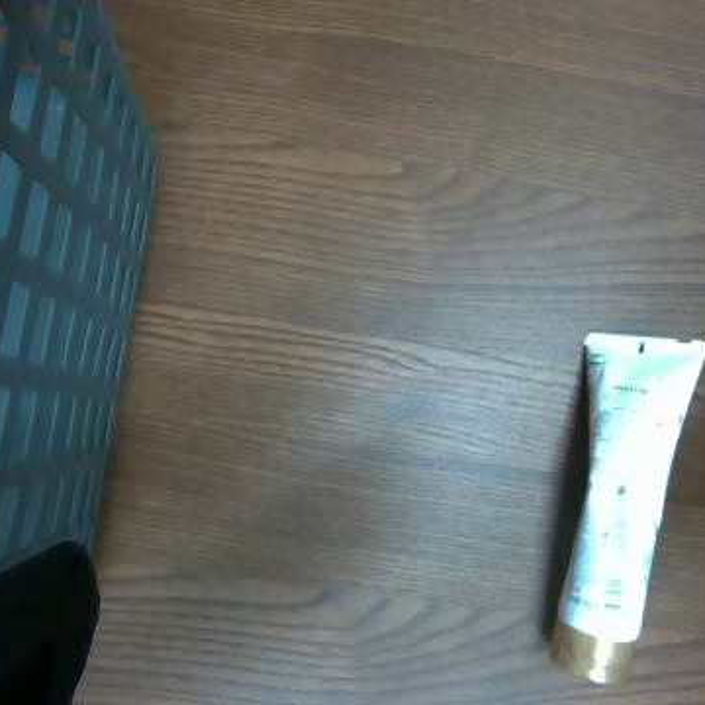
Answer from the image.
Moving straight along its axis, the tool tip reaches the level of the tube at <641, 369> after 11.2 inches.
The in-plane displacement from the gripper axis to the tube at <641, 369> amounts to 5.5 inches right and 4.4 inches down.
